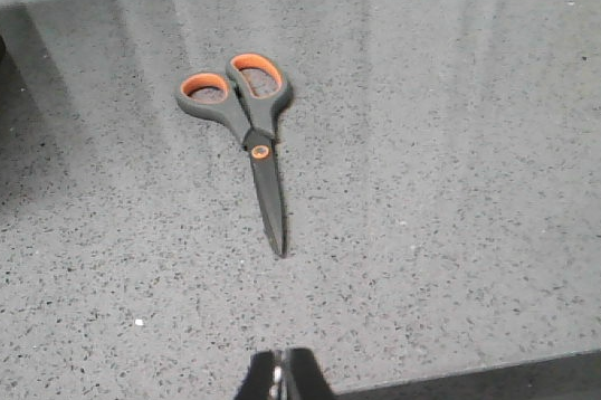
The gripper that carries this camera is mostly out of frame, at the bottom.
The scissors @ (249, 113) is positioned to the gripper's left.
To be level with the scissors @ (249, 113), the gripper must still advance 27.2cm.
